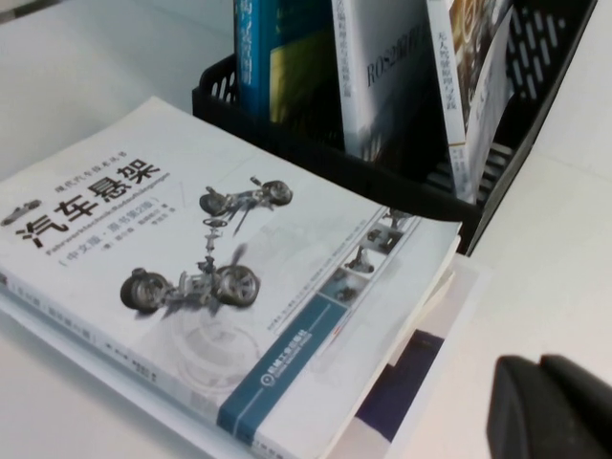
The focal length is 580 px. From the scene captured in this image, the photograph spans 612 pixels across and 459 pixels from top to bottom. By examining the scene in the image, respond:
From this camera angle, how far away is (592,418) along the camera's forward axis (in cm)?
9.1

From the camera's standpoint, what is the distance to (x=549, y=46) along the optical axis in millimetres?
587

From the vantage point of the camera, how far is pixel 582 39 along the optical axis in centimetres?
56.1

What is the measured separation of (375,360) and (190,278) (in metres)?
0.116

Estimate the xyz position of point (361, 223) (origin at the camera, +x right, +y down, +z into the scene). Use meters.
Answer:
(0.039, -0.013, 0.392)

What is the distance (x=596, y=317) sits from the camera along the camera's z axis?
0.472 meters

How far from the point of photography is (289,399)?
0.287 metres

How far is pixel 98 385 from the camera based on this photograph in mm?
373

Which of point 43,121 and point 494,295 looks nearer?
point 494,295

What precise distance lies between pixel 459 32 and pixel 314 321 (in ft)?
0.726

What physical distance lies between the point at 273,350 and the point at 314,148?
0.193 m

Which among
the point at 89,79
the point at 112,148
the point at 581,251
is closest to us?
the point at 112,148

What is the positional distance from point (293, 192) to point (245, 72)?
0.134 m

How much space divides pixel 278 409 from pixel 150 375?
2.75 inches

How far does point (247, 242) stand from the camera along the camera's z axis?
367mm

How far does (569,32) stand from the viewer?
0.571 meters

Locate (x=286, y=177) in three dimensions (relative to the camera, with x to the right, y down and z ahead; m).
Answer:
(-0.013, -0.047, 0.420)

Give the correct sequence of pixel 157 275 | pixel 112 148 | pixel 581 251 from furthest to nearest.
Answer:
pixel 581 251
pixel 112 148
pixel 157 275

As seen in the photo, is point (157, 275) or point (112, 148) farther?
point (112, 148)

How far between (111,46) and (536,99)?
500 mm

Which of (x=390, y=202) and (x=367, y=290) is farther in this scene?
(x=390, y=202)

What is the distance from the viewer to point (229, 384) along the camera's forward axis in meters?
0.291

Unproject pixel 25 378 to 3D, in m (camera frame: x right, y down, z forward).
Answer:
(-0.176, 0.086, 0.370)
